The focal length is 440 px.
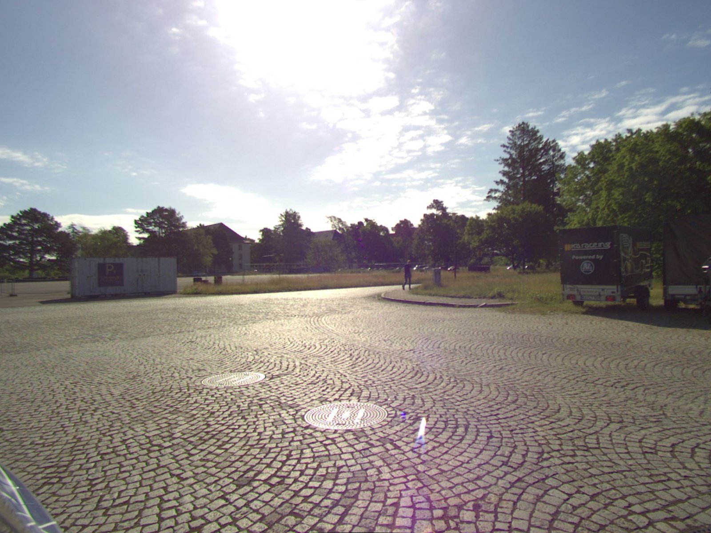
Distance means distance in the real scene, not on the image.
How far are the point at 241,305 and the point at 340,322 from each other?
7.46 metres

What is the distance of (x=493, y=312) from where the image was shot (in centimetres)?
1186

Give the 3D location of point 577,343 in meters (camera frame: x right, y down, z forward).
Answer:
(3.73, 1.25, 7.38)

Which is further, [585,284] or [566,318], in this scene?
[585,284]

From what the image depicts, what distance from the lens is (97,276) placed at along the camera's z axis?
1132 inches

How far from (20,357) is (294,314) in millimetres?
7110

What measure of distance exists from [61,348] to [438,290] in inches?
574

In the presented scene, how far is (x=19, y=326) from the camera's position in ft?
40.4

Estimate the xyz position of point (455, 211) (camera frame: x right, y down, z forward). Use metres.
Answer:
(7.47, -4.02, 32.89)

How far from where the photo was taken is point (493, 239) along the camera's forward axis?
7326cm

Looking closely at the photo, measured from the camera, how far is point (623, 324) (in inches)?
363

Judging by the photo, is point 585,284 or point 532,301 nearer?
point 585,284

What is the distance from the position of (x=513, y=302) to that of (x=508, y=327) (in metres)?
5.78

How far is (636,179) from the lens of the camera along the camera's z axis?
102 feet

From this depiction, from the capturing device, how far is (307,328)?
10151mm

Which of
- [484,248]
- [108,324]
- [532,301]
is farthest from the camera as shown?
[484,248]

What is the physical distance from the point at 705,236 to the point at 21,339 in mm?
15809

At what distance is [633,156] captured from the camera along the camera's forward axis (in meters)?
28.3

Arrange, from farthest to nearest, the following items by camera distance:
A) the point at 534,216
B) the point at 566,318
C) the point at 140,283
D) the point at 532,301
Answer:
1. the point at 534,216
2. the point at 140,283
3. the point at 532,301
4. the point at 566,318

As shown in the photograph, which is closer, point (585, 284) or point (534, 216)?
point (585, 284)

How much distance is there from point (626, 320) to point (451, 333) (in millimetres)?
4155

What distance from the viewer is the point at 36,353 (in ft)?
25.9

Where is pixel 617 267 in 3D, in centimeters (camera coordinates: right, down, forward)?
(699, 3, 1171)
